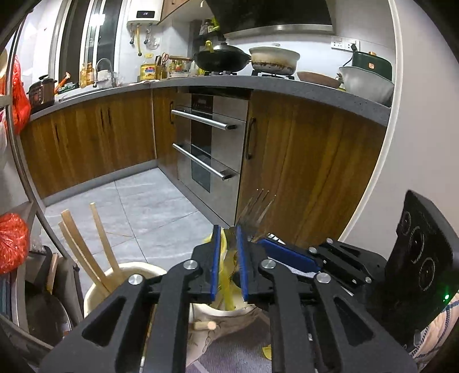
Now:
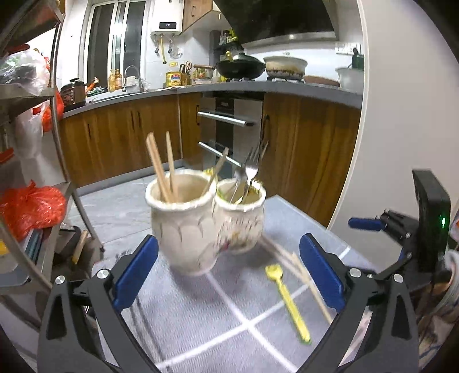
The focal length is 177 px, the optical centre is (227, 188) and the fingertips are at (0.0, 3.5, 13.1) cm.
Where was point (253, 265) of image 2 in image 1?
[249, 345]
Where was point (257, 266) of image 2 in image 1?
[253, 346]
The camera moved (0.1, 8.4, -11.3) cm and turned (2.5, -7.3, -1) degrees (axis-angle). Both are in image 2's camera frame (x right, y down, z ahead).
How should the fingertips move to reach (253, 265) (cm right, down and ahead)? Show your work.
Same point in image 1: (249, 345)
Lens distortion: too large to triangulate
Estimated depth ~ 25.6 cm
Right of the camera ~ 4.1 cm
Down from the camera ~ 12.0 cm
From the fingertips = (right, down, depth) - fingertips = (4.1, 12.0, 25.6) - (0.0, 3.5, 13.1) = (4.1, 8.5, 12.5) cm
Between the fingers? no
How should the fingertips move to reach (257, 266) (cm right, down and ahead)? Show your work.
Same point in image 1: (253, 346)
Lens distortion: too large to triangulate
Estimated depth ~ 25.4 cm
Right of the camera ~ 4.8 cm
Down from the camera ~ 12.1 cm
From the fingertips = (right, down, depth) - fingertips = (4.8, 12.1, 25.4) - (0.0, 3.5, 13.1) = (4.8, 8.6, 12.3) cm
Between the fingers? no
